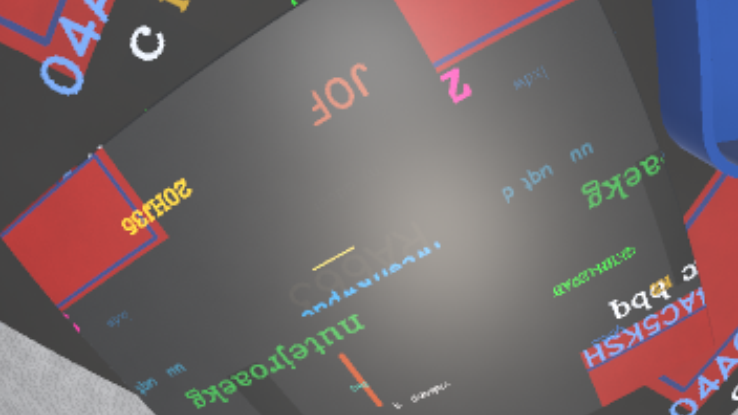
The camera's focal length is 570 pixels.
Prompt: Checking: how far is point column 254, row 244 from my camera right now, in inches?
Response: 6.7 in

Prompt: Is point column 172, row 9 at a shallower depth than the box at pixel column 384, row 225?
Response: Nope

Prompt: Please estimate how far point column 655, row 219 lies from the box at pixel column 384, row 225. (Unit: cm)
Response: 8.8 cm

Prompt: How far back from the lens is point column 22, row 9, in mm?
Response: 217 mm

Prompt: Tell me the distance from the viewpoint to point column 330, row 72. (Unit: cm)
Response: 15.1 cm

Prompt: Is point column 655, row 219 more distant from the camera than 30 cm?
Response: Nope

